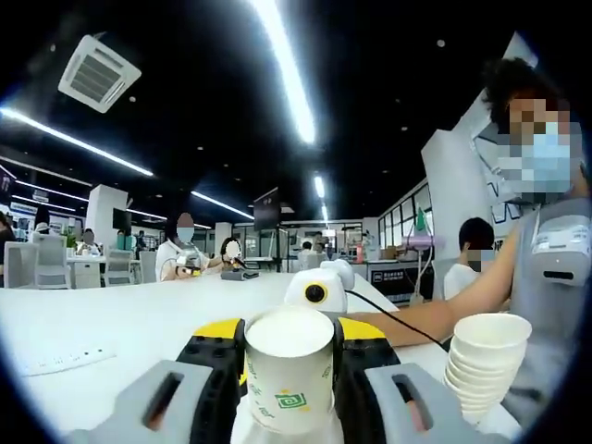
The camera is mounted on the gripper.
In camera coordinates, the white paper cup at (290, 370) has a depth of 8 cm.
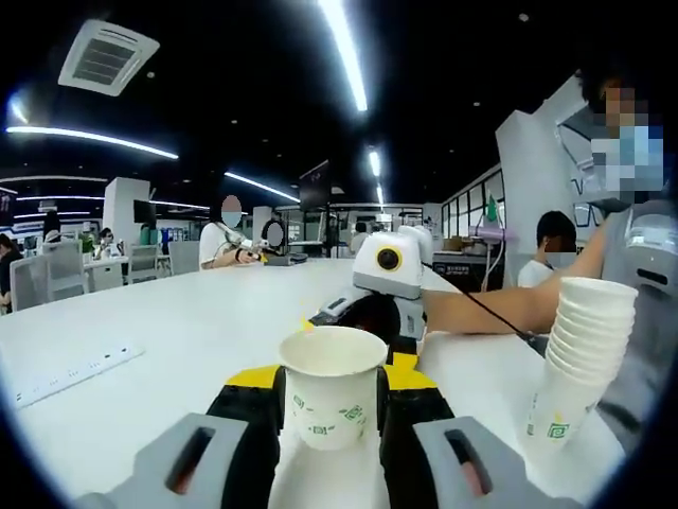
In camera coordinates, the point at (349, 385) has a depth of 11 cm.
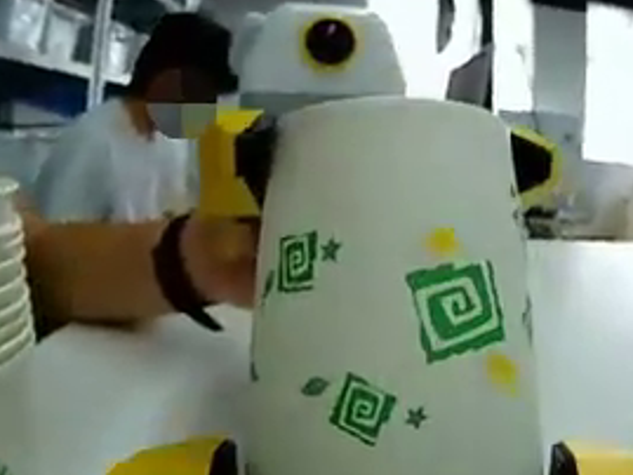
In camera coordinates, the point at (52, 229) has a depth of 40 cm.
